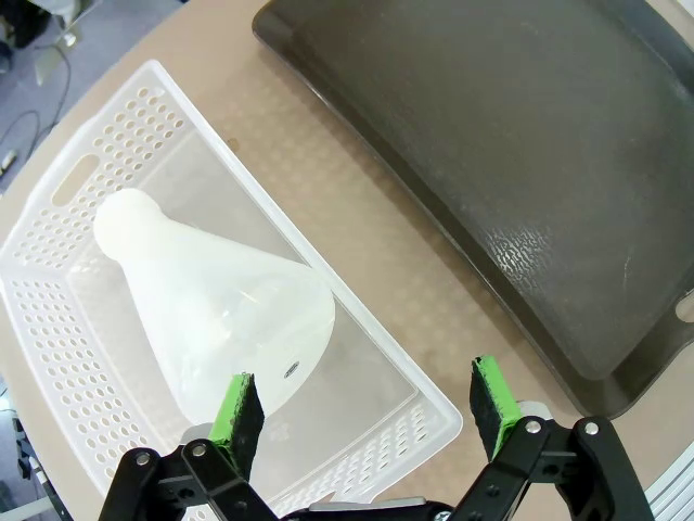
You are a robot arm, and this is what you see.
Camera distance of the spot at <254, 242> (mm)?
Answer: 266
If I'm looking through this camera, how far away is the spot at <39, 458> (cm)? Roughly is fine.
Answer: 28
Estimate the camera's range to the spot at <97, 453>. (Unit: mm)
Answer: 203
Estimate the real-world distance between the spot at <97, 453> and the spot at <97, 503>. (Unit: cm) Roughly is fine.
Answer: 13
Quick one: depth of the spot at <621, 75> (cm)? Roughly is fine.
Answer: 24
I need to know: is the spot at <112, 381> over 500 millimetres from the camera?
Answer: No.
